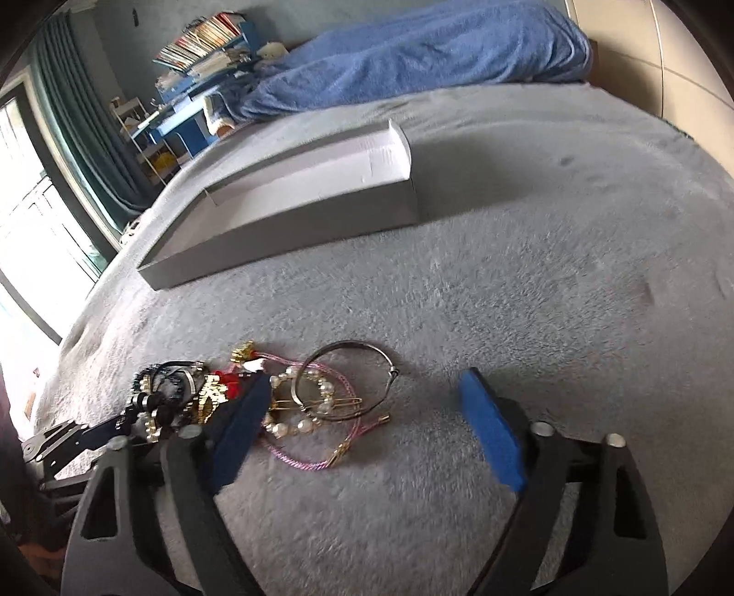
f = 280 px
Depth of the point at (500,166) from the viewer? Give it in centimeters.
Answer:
22.6 centimeters
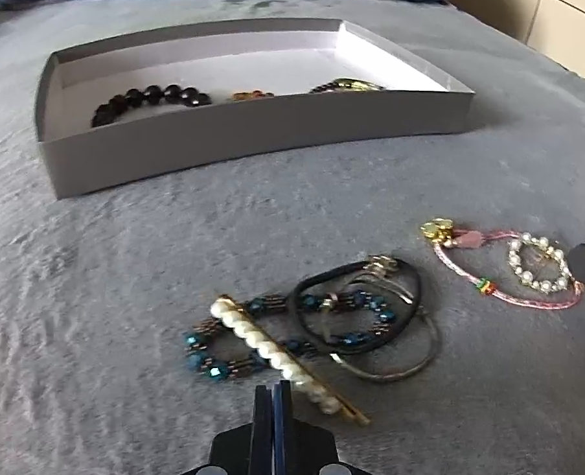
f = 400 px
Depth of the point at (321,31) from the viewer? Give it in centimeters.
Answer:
38.1 centimeters
